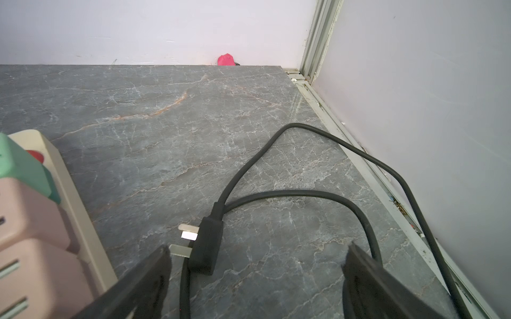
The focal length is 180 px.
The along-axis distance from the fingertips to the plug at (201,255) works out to 2.2 cm.
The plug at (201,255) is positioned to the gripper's left.
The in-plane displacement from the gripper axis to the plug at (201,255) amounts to 4.1 cm to the left and 3.0 cm down.
